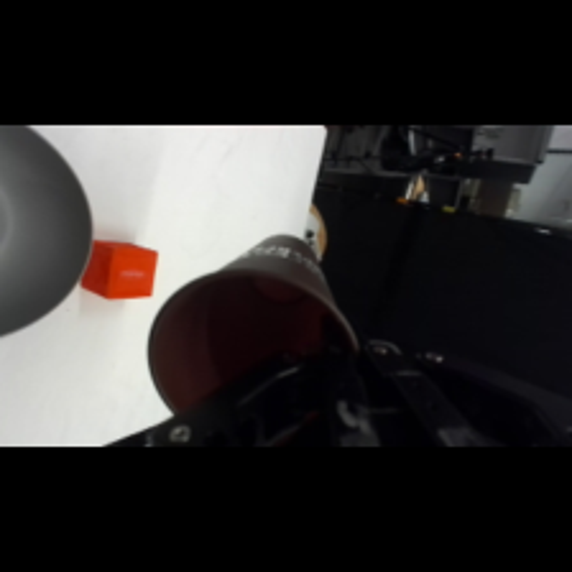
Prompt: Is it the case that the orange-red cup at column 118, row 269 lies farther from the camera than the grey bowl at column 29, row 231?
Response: Yes.

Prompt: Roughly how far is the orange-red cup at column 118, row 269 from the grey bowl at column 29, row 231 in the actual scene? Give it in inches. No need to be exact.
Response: 3 inches.

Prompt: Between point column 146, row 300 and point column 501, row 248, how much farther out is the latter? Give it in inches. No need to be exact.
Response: 26 inches.

